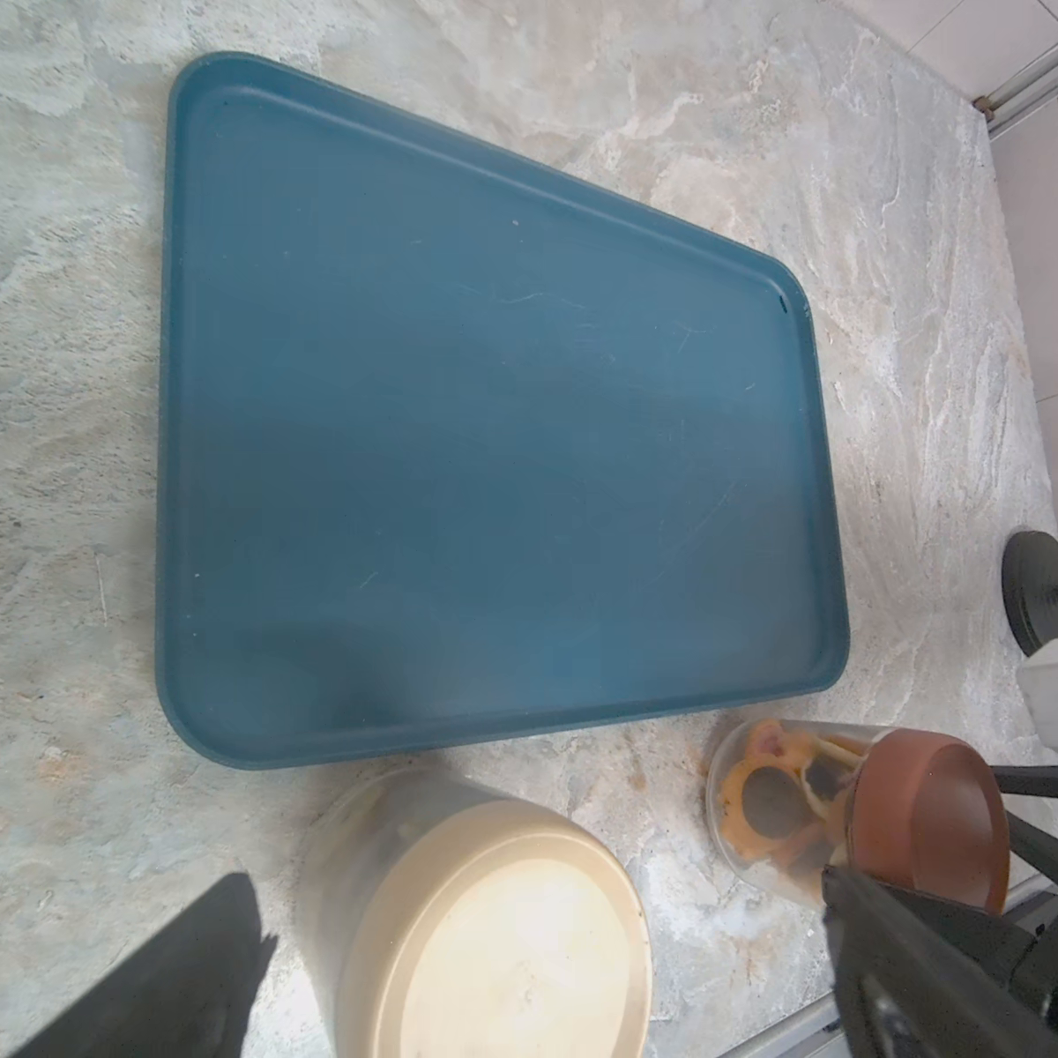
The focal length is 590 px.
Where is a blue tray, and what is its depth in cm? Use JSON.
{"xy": [498, 512], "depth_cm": 27.1}
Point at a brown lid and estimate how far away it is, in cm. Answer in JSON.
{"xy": [927, 817], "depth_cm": 24.7}
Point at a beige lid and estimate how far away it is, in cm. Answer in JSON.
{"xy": [498, 957], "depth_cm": 13.8}
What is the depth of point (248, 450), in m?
0.223
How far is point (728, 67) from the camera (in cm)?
41.4
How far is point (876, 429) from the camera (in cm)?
44.5
